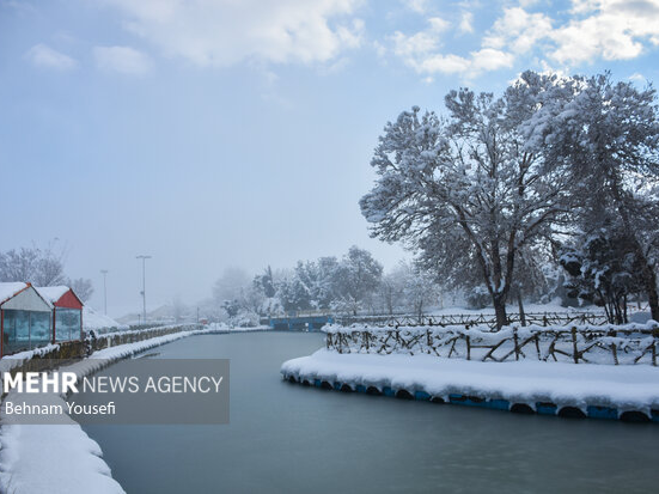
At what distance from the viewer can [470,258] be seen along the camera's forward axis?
28.9 m

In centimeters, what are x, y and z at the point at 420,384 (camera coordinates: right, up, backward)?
(283, -428, -1581)

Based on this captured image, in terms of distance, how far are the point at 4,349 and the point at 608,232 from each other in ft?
88.4

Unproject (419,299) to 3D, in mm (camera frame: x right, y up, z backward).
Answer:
(12462, -7303, -70494)

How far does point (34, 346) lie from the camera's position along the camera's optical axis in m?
25.8

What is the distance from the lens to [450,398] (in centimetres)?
1520

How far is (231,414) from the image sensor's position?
15259 mm

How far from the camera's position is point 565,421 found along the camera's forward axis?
12.4m

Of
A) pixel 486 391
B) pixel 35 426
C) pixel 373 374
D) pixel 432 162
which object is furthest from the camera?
pixel 432 162

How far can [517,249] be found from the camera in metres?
26.2

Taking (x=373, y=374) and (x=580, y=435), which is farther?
(x=373, y=374)

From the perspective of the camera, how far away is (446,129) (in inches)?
1056

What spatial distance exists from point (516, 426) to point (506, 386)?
1.73 meters

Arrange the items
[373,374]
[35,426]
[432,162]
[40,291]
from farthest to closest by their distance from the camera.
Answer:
[40,291], [432,162], [373,374], [35,426]

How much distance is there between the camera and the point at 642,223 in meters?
19.8

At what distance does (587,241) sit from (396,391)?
41.1 feet

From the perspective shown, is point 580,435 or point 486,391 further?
point 486,391

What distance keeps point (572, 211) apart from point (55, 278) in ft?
235

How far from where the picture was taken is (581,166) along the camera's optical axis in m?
19.9

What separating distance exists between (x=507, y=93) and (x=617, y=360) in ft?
52.7

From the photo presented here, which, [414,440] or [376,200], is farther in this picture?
[376,200]

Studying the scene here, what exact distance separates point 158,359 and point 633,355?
26.5 metres

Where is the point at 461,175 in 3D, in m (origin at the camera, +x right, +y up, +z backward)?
(6.25, 3.40, -24.07)
